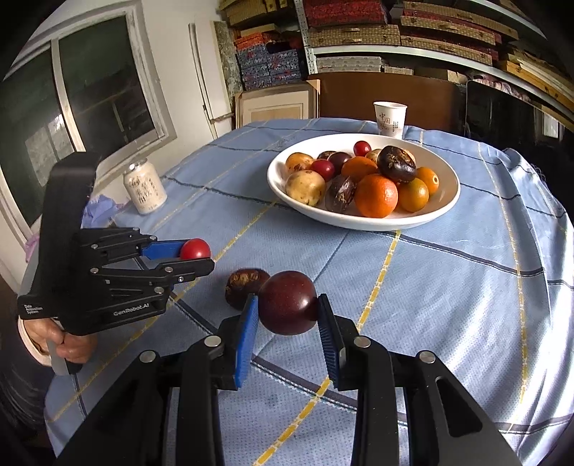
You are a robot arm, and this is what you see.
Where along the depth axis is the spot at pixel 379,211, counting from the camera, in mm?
197 millimetres
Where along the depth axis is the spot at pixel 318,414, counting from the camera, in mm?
109 millimetres
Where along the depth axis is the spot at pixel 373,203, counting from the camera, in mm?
195 millimetres
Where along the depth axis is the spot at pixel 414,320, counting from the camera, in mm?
143 millimetres
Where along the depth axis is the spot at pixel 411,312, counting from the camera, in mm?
148 millimetres
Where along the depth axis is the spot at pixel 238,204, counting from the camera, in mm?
298 millimetres
